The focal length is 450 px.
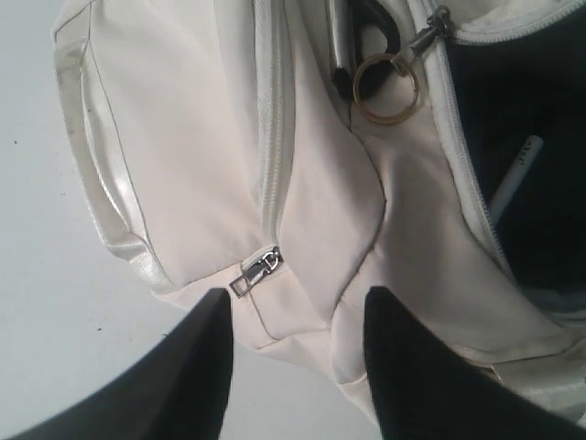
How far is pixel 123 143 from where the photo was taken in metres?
0.289

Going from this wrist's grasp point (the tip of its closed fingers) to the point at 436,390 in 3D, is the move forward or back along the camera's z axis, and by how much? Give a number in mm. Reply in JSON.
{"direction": "back", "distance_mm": 48}

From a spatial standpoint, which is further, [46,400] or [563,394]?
[46,400]

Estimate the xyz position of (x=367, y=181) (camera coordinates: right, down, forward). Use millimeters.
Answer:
(29, -7, 170)

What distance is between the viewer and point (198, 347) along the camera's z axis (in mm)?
86

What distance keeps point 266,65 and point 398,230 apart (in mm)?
79

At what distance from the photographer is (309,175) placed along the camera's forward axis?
0.556 feet

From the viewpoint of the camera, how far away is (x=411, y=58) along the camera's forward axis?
210mm

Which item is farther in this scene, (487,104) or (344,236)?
(487,104)

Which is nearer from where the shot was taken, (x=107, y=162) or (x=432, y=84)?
(x=432, y=84)

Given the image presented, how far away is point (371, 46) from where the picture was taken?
20.7 centimetres

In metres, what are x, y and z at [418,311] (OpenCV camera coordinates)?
(0.048, 0.043, 0.172)

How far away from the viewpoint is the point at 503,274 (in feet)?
0.593

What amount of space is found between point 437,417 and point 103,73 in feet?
0.952

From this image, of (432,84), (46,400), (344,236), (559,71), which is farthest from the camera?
(559,71)

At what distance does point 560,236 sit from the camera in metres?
0.345

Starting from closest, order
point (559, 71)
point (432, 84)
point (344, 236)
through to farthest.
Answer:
point (344, 236), point (432, 84), point (559, 71)

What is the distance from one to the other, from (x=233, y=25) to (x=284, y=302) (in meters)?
0.151

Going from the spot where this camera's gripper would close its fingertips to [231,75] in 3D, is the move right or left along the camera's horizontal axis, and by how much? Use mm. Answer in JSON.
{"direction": "left", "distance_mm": 25}

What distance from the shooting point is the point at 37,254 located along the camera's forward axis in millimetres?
318

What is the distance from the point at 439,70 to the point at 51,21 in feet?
1.097

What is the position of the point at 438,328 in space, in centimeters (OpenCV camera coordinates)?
(5.6, 4.9, 17.3)

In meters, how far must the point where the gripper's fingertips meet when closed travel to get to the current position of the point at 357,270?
0.053

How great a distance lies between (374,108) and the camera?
19.8 cm

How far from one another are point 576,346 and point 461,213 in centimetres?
8.1

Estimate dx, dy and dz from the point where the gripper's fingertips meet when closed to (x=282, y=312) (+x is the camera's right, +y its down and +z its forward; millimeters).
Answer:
(-7, 32, 135)

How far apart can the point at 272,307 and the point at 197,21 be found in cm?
16.3
